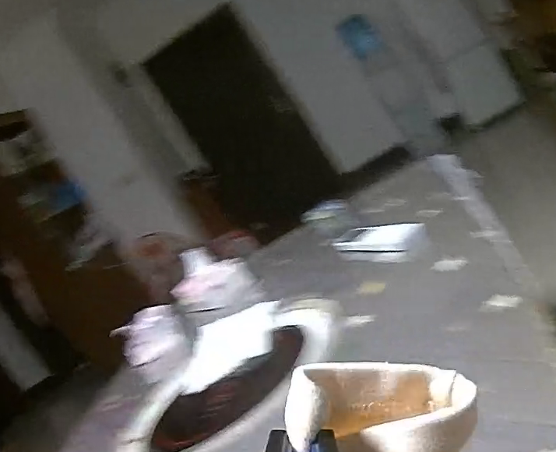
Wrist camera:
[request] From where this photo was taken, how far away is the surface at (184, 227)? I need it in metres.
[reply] 4.527 m
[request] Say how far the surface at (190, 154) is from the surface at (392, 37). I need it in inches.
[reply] 80.4 in
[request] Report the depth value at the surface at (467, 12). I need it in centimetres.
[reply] 420.7 cm
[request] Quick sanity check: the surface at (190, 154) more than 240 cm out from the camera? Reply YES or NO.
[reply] YES
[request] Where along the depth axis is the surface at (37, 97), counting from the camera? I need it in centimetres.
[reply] 439.2 cm
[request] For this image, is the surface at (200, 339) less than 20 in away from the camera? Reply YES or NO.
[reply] NO
